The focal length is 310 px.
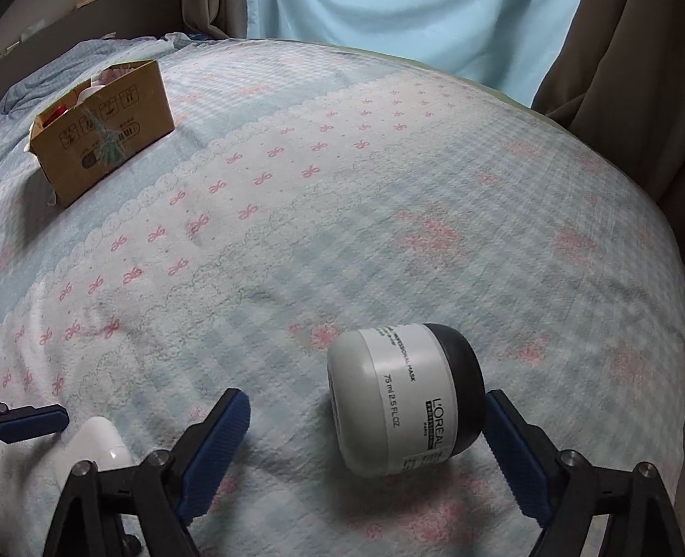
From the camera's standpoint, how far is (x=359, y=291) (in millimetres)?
165

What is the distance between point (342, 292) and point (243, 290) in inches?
2.20

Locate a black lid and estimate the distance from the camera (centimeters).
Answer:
(465,388), 8.5 centimeters

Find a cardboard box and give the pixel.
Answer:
(103, 129)

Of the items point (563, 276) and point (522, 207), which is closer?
point (563, 276)

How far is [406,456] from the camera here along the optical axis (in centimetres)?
8.0

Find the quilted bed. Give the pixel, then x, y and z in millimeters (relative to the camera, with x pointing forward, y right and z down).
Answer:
[362,217], at (199, 12, -40)

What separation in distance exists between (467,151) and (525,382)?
22.2 cm

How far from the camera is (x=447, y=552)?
0.269ft

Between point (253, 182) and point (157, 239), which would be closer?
point (157, 239)

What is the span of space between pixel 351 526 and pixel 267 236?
0.17m

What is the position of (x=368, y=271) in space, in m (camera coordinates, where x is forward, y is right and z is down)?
(0.173, 0.014, -0.004)

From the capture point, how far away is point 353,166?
23.7 cm

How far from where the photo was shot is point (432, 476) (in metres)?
0.10

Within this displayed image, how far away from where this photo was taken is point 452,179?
231 millimetres

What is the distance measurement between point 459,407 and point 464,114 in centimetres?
36.2

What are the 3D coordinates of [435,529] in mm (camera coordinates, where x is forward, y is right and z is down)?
(89, 37, 101)

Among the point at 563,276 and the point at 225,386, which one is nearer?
the point at 225,386

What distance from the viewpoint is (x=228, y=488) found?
0.336 feet

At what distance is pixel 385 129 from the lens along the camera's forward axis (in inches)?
11.01
